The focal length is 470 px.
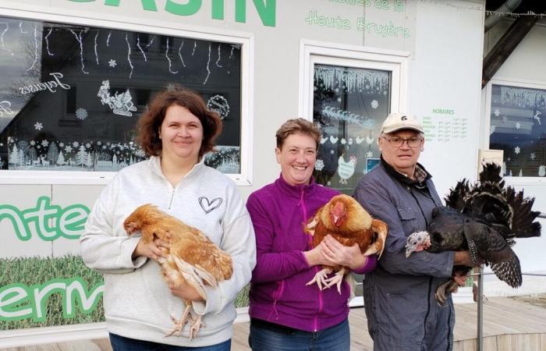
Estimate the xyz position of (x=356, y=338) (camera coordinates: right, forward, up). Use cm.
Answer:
(71, 394, -138)

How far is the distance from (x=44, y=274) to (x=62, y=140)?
3.62 feet

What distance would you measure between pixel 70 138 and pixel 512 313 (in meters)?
4.70

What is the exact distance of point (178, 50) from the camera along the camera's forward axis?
166 inches

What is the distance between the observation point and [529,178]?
6398 millimetres

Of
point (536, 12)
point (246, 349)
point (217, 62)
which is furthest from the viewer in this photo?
point (536, 12)

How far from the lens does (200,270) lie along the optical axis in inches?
67.1

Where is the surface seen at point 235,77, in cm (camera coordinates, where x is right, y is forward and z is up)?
(-36, 446, 94)

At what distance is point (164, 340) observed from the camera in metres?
1.76

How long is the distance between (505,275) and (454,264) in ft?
0.94

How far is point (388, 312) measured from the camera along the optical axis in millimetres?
2244

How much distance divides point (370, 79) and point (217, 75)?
174 cm

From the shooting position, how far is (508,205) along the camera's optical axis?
2.31 metres

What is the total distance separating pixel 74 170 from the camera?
3932 millimetres

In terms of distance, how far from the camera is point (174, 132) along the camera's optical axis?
6.16 ft

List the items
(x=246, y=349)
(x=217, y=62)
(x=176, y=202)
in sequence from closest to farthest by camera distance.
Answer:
1. (x=176, y=202)
2. (x=246, y=349)
3. (x=217, y=62)

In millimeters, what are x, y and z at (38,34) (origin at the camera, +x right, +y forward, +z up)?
(-1902, 3781, 1142)

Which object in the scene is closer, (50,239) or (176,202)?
(176,202)

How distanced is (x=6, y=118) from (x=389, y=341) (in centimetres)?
332

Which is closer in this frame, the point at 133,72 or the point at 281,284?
the point at 281,284

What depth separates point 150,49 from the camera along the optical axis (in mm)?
4133

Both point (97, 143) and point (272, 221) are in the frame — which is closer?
point (272, 221)

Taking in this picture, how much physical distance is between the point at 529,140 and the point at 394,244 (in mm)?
5448
